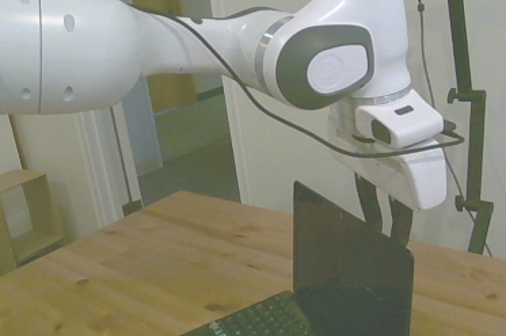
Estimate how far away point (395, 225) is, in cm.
65.1
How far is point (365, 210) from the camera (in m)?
0.71
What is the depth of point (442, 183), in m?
0.57
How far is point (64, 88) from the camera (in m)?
0.41
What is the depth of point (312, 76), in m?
0.52
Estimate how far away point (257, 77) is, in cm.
56.7
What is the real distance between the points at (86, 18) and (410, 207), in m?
0.42
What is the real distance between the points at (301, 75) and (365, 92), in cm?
10.0
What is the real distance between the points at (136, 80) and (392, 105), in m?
0.28
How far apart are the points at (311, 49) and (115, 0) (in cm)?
18.2
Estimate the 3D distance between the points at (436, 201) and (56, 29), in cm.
41.0
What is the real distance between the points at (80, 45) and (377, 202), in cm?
45.0
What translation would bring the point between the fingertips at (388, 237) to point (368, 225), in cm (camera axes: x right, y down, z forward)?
-2.3, -1.3, 1.7
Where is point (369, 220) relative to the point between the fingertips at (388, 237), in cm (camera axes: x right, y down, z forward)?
-2.2, -2.1, 1.4
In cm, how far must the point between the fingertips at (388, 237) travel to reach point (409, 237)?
4.3
